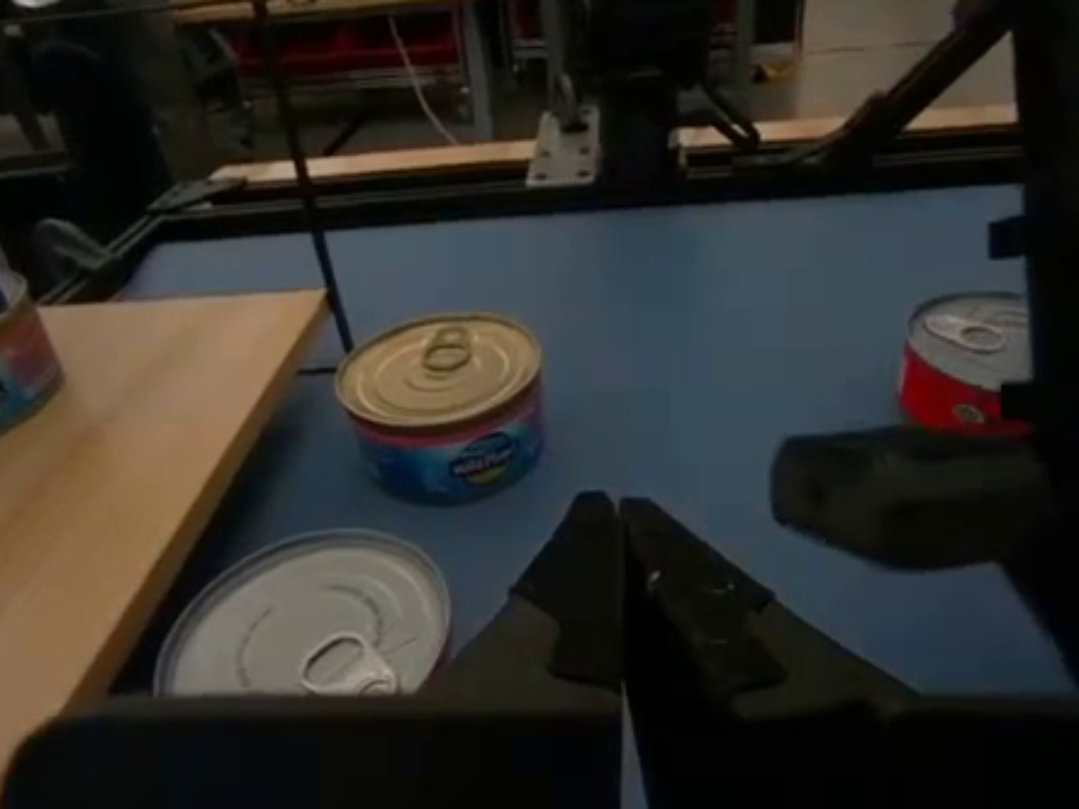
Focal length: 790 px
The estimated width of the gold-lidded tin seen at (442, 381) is 0.077 m.
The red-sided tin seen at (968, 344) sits 0.324 m from the camera.
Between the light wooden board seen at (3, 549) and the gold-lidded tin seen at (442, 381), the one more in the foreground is the light wooden board.
